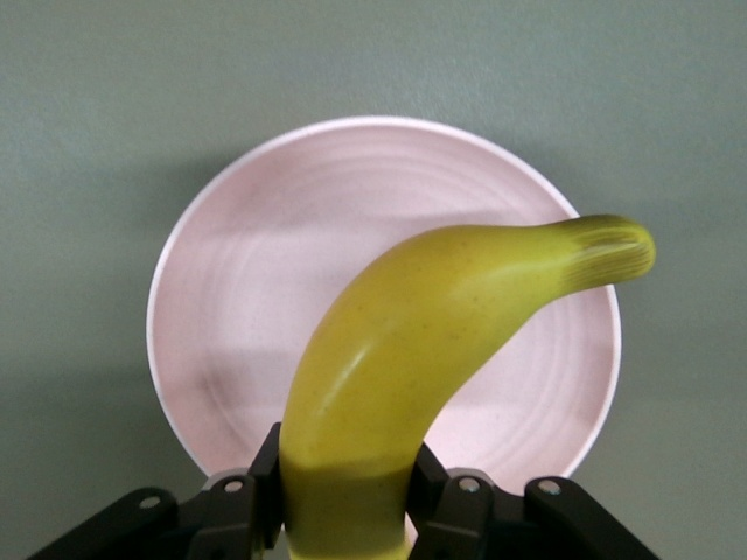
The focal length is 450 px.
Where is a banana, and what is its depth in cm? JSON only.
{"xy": [439, 302], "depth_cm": 10.6}
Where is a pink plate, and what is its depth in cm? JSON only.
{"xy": [265, 247], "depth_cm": 19.7}
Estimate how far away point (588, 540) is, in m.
0.090
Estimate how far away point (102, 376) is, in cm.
22.9
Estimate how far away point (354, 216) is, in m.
0.191
